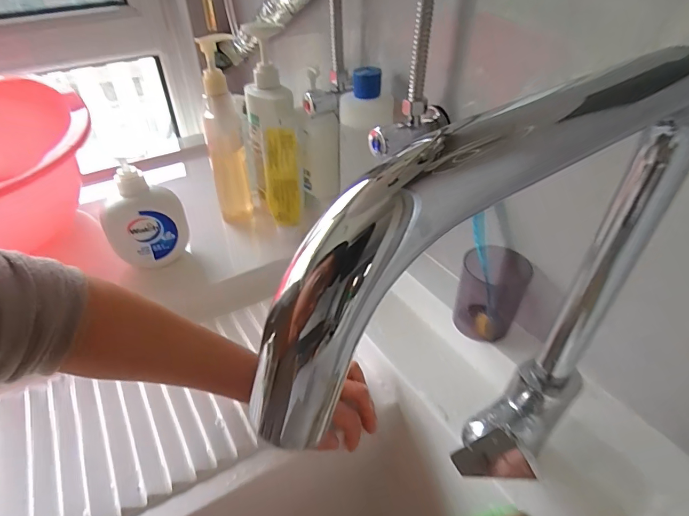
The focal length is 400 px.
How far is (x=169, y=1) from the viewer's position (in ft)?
2.977

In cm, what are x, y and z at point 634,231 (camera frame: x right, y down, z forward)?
(15.4, -1.4, 22.6)

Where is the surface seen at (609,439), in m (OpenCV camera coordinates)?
(0.224, 0.155, 0.358)

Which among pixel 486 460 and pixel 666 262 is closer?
pixel 486 460

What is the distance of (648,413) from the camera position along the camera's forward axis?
0.357 m

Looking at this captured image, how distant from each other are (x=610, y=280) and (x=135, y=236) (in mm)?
521

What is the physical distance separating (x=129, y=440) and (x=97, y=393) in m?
0.055

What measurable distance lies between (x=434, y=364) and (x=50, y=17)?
0.947 m

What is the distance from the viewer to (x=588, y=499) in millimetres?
346

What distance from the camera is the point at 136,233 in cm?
52.6

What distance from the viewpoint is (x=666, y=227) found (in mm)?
366

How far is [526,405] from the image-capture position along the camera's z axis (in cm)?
32.5

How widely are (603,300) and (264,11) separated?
0.627 meters

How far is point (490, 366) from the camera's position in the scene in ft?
1.451

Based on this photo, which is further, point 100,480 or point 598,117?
point 100,480

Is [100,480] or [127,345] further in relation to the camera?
[100,480]

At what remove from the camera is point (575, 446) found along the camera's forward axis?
1.198 ft

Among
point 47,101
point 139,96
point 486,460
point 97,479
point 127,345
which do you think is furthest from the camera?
point 139,96

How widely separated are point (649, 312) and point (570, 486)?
169 mm

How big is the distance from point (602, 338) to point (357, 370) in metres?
0.236

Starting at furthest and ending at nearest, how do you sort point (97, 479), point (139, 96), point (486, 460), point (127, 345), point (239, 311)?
point (139, 96), point (239, 311), point (97, 479), point (127, 345), point (486, 460)

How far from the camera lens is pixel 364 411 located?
418 mm

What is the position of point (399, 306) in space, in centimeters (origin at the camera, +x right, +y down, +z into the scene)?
(6.7, 6.1, 51.2)
